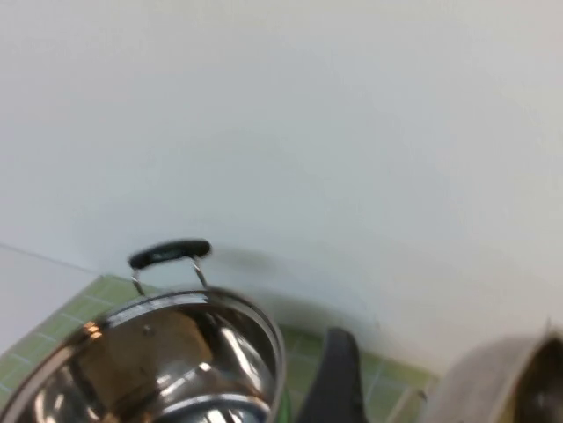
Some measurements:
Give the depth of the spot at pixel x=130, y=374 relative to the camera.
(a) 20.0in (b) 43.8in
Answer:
(a)
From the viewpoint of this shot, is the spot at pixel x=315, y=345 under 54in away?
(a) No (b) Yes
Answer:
(b)
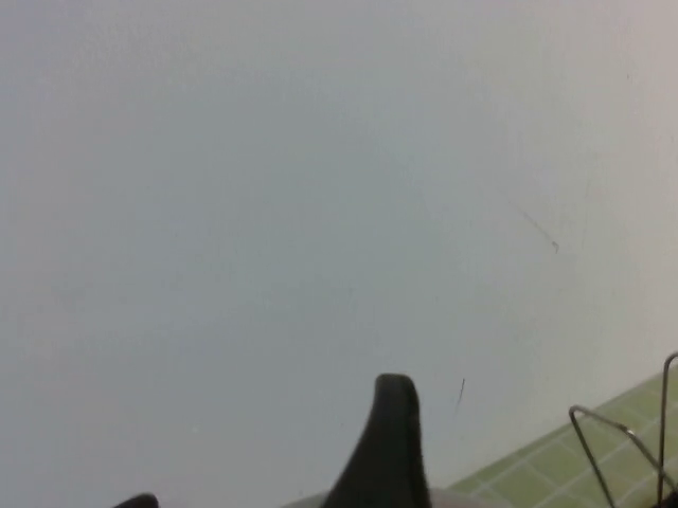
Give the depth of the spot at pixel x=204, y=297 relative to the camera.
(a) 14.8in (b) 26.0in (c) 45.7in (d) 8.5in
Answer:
(a)
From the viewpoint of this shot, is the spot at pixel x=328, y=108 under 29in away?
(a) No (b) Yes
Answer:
(b)
